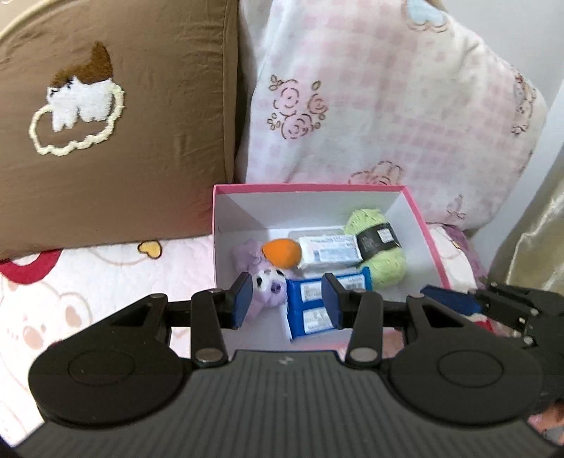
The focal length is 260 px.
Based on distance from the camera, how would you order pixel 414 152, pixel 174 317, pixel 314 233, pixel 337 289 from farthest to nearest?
pixel 314 233 → pixel 414 152 → pixel 337 289 → pixel 174 317

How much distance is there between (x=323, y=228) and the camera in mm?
420

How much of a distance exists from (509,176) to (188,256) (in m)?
0.627

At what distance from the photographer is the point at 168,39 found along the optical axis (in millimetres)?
199

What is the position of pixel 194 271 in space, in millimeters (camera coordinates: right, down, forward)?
(-127, 76, 350)

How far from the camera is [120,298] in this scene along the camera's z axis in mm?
299

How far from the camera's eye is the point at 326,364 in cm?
5.4

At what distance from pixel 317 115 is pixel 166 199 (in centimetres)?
20.6

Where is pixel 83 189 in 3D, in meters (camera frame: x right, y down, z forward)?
(-0.247, -0.034, 0.253)

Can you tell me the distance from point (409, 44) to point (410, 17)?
3.6 centimetres

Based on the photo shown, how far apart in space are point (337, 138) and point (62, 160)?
34.3 centimetres

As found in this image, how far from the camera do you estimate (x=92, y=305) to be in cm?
28.1

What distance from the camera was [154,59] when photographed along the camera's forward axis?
20.4 centimetres

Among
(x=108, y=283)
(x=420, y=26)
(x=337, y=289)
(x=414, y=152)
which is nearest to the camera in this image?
(x=337, y=289)

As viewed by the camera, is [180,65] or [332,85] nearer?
[180,65]

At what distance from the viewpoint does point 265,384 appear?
0.047m

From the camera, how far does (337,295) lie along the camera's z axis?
111 mm

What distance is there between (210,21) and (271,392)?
0.293 m

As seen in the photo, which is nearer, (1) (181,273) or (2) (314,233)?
(1) (181,273)

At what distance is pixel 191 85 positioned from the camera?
0.233 metres

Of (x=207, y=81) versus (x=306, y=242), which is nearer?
(x=207, y=81)

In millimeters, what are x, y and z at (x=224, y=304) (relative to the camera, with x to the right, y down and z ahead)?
(-25, 37, 104)

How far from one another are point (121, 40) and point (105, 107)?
0.243 feet
